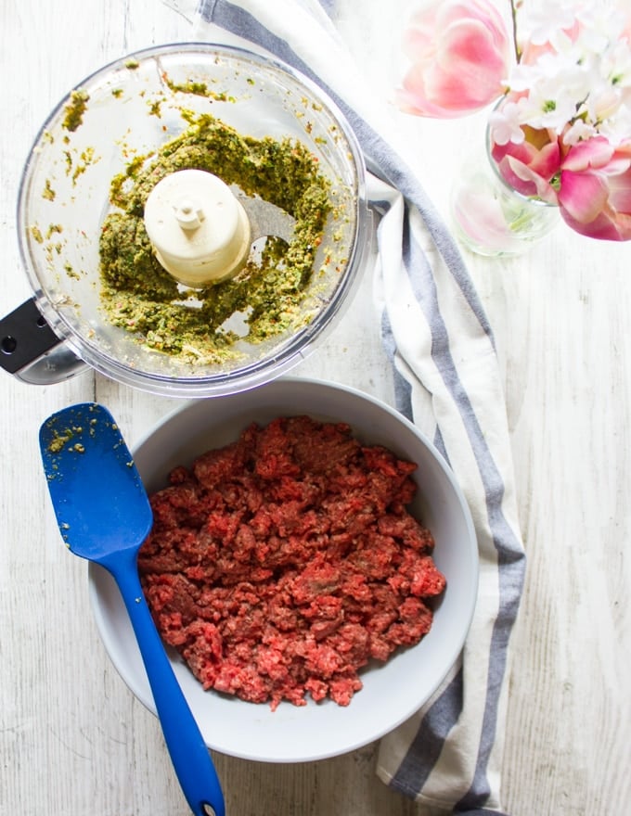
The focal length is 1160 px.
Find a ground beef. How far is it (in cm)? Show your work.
Location: (289, 564)
Edge pixels: (149, 605), (417, 522)
Span in the image = sqrt((417 - 149)^2 + (605 - 522)^2) = 281 px
True span ≈ 17.9 cm
Depth = focal length * true span / span in the image = 1160 * 17.9 / 281 = 73.9 cm
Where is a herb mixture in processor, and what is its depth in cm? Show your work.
Location: (233, 296)
Edge pixels: (144, 340), (296, 140)
Span in the image = sqrt((296 - 144)^2 + (340 - 140)^2) = 251 px
True span ≈ 15.7 cm
Depth = focal length * true span / span in the image = 1160 * 15.7 / 251 = 72.6 cm
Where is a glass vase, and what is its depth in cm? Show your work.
Location: (495, 210)
Edge pixels: (455, 180), (536, 241)
Span in the image = sqrt((536 - 455)^2 + (241 - 180)^2) = 101 px
True span ≈ 6.6 cm
Depth = focal length * true span / span in the image = 1160 * 6.6 / 101 = 75.8 cm
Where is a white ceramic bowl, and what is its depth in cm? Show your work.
Location: (379, 682)
Edge pixels: (301, 378), (317, 757)
Span in the image = sqrt((317 - 301)^2 + (757 - 378)^2) = 379 px
True span ≈ 23.9 cm
Depth = focal length * true span / span in the image = 1160 * 23.9 / 379 = 73.2 cm
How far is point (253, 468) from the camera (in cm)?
75.7
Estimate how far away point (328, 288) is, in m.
0.70
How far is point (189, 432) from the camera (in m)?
0.74
